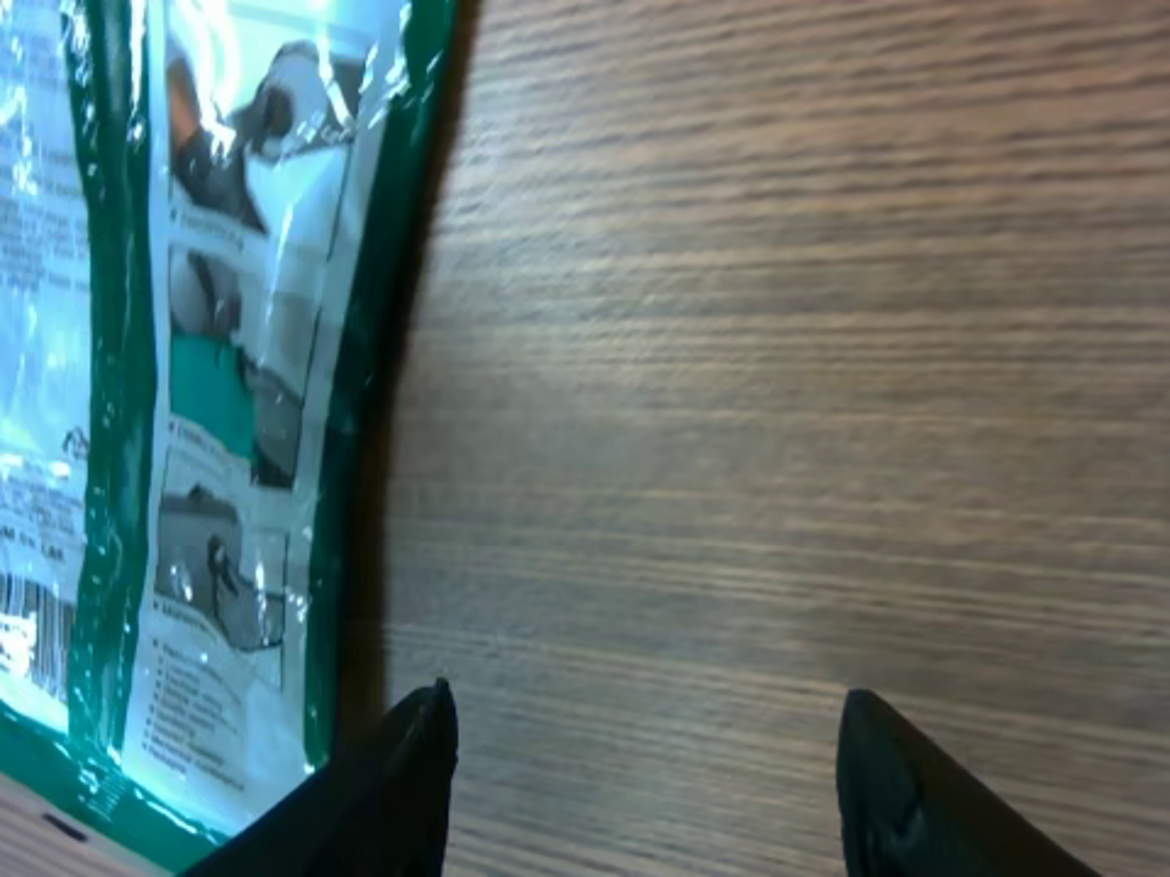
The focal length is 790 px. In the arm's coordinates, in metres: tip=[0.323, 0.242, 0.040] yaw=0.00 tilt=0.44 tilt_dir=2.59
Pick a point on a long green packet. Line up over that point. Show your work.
Long green packet: pixel (184, 137)
Where the gripper would land: (751, 580)
Offset right in the image ~ -0.112 m
Offset up in the image ~ 0.079 m
Image right, in the arm's axes = (cos(yaw), sin(yaw)) = (cos(0.00), sin(0.00)) = (1.000, 0.000)
Image up, in the arm's axes = (-sin(yaw), cos(yaw)) = (0.000, 1.000)
Move = offset right * image right + offset up * image up = -0.112 * (1.000, 0.000) + 0.079 * (0.000, 1.000) = (-0.112, 0.079) m
Goal = tip + move = (0.323, 0.242) + (-0.112, 0.079) = (0.211, 0.321) m
Length of the move = sqrt((-0.112)**2 + 0.079**2) = 0.137 m
Lined up to begin with (within 0.02 m)? 0.137 >= 0.02, so no
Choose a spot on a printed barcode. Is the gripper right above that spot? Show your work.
Printed barcode: pixel (23, 619)
Where the gripper would land: (751, 580)
Offset right in the image ~ -0.193 m
Offset up in the image ~ -0.037 m
Image right, in the arm's axes = (cos(yaw), sin(yaw)) = (cos(0.00), sin(0.00)) = (1.000, 0.000)
Image up, in the arm's axes = (-sin(yaw), cos(yaw)) = (0.000, 1.000)
Move = offset right * image right + offset up * image up = -0.193 * (1.000, 0.000) + (-0.037) * (0.000, 1.000) = (-0.193, -0.037) m
Goal = tip + move = (0.323, 0.242) + (-0.193, -0.037) = (0.130, 0.205) m
Length of the move = sqrt((-0.193)**2 + (-0.037)**2) = 0.197 m
Lined up (within 0.02 m)? 0.197 >= 0.02, so no
